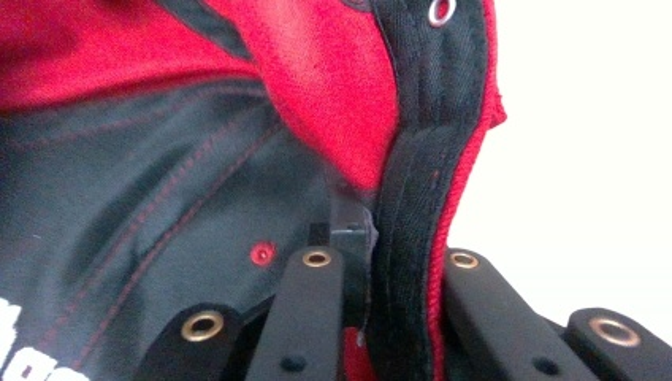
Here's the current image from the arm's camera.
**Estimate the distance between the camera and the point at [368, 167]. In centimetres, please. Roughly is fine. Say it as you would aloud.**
Ten centimetres

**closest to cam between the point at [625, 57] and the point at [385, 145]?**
The point at [385, 145]

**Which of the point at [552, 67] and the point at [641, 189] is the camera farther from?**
The point at [552, 67]

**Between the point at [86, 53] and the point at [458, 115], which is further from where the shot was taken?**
The point at [86, 53]

